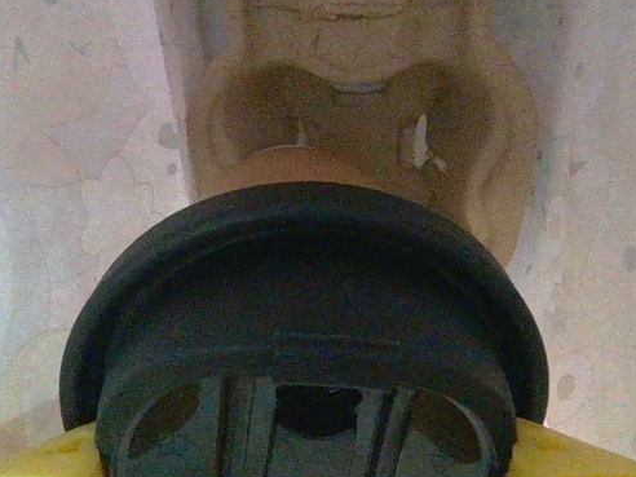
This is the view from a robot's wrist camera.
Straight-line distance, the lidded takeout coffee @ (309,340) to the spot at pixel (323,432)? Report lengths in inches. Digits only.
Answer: 0.7
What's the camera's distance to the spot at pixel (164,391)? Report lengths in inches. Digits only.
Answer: 2.6
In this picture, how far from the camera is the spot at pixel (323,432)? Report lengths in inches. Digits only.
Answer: 2.8
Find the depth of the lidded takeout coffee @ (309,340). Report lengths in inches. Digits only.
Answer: 2.5
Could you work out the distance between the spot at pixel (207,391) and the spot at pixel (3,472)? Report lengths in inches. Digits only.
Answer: 1.3
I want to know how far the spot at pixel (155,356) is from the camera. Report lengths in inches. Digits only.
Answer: 2.6
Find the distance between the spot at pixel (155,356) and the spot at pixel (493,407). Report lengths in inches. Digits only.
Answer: 1.8
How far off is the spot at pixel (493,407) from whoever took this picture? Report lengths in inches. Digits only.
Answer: 2.7
